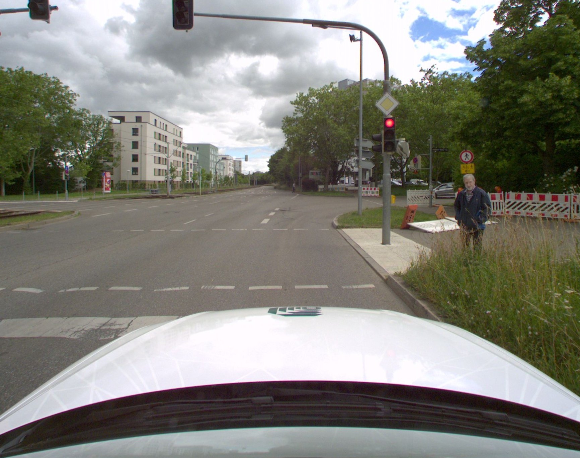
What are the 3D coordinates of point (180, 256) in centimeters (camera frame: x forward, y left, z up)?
(720, 240, -57)

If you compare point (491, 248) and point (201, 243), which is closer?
point (491, 248)

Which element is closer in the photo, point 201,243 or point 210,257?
point 210,257

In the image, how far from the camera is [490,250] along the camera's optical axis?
13.8 feet

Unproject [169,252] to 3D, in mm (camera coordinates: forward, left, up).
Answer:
(7606, 2782, -515)

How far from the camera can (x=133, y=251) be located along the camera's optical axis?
781 cm

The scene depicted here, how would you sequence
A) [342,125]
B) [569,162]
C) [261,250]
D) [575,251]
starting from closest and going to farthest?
[575,251], [261,250], [569,162], [342,125]

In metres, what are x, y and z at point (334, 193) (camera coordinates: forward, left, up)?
(42.16, -5.75, 4.62)

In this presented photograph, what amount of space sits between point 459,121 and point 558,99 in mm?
4091

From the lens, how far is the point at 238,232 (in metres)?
10.5

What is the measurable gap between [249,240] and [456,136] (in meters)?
13.1

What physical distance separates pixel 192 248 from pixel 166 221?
6.60 metres

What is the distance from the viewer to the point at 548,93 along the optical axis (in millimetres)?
11266

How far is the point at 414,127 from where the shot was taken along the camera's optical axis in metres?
32.9

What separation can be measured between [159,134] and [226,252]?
79.6 meters

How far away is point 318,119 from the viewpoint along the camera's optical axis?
40.1 m

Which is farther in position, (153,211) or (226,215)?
(153,211)

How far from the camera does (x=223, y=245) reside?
8.29 meters

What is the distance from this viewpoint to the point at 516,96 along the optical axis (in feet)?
44.1

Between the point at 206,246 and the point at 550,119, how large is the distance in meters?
13.4

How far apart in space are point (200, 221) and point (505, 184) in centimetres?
1535

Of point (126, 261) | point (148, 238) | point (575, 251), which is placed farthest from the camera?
point (148, 238)

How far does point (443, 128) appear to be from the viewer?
31.0m
